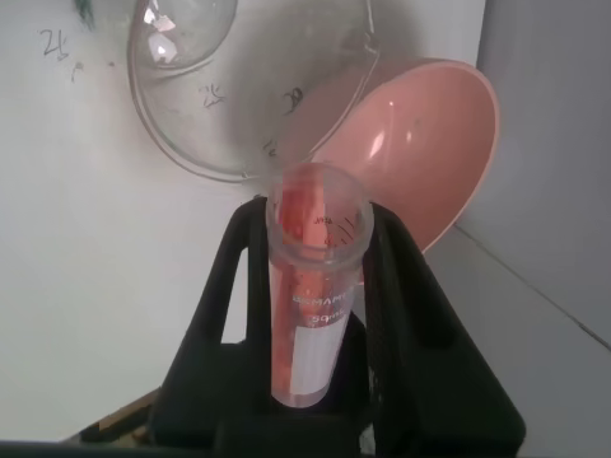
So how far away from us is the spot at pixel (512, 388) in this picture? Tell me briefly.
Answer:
Close to 0.464 m.
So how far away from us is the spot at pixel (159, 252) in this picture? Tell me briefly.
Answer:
Close to 0.275 m.
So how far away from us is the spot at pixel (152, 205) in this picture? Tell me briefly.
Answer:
Close to 0.250 m.
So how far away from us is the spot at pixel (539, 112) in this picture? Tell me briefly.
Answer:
Close to 0.302 m.
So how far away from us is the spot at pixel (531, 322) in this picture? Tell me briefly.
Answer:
Close to 0.413 m.
